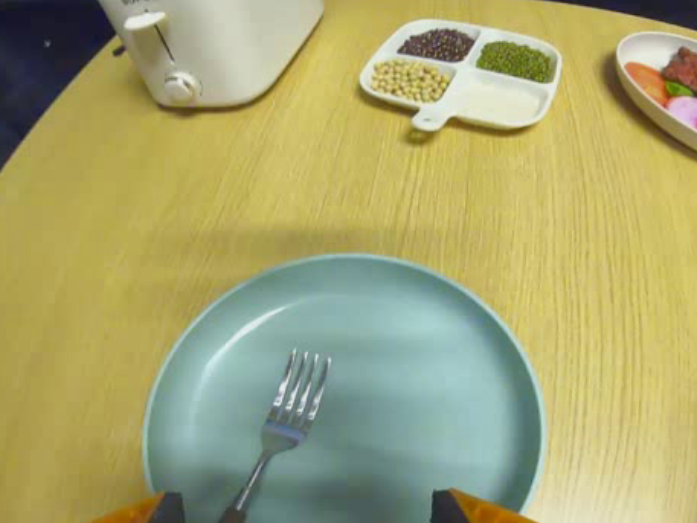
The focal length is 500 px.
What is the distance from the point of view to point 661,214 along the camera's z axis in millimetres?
305

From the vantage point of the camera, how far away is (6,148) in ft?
2.503

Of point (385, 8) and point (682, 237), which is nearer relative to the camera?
point (682, 237)

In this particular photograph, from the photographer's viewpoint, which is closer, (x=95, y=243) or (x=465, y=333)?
(x=465, y=333)

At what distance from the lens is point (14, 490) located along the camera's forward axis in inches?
9.66

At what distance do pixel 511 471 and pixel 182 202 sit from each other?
0.314 m

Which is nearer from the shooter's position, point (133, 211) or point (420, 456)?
point (420, 456)

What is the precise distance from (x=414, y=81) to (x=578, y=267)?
0.230 metres

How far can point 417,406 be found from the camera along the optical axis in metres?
0.249

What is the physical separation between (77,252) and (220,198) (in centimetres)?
12.9

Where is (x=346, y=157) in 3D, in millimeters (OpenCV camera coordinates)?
(0, -91, 375)

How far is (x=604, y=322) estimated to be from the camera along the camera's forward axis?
26.5 centimetres

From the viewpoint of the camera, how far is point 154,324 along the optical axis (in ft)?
1.014

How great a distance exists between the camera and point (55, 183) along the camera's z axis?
1.390ft

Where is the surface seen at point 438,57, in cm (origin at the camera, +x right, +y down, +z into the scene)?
(8.6, -22.0, 42.8)

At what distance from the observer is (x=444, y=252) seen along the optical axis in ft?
1.017

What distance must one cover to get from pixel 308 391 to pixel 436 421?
0.071m
